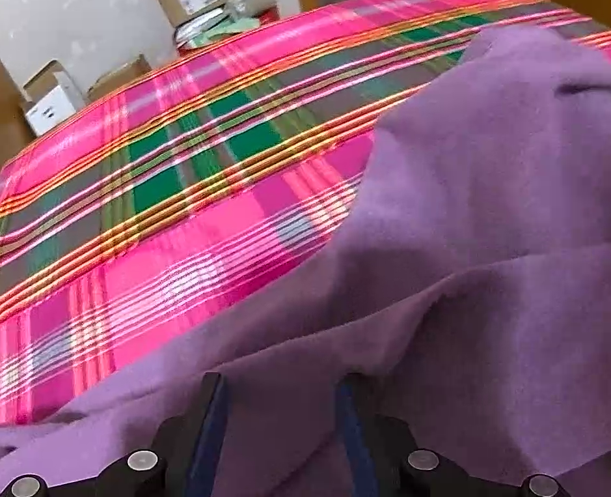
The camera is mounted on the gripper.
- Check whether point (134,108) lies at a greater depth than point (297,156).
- Yes.
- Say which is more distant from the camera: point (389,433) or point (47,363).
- Point (47,363).
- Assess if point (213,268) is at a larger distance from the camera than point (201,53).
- No.
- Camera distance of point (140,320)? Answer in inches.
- 8 inches.
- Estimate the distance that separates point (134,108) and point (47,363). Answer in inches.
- 12 inches.
